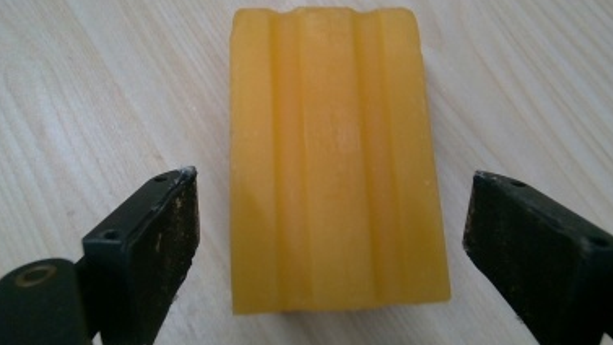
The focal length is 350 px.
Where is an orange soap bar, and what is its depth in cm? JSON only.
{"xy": [337, 228], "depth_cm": 11.7}
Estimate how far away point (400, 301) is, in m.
0.115
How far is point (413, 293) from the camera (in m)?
0.115
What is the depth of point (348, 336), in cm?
13.9
